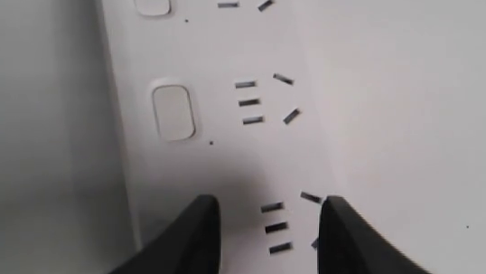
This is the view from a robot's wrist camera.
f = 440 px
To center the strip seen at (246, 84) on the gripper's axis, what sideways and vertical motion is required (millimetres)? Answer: left 8 millimetres; up 33 millimetres
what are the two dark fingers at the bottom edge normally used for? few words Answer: Gripping and picking things up
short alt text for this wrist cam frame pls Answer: Gripper over a white slotted panel
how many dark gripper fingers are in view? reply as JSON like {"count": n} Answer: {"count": 2}
